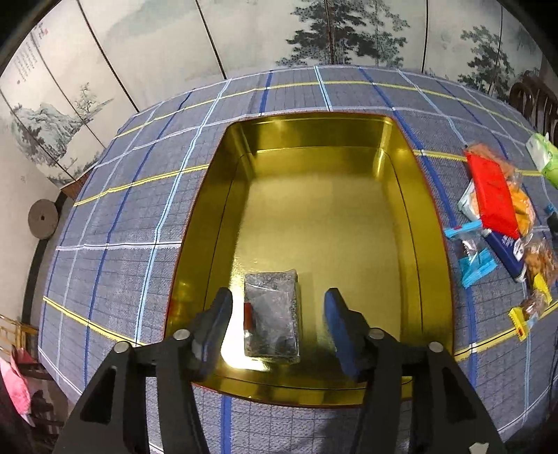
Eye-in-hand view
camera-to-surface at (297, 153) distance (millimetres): 229
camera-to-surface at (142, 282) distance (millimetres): 190
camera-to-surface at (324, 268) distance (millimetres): 165
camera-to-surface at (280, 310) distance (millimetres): 129
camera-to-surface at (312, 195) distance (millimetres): 201
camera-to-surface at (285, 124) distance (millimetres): 203
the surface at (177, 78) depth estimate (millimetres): 722
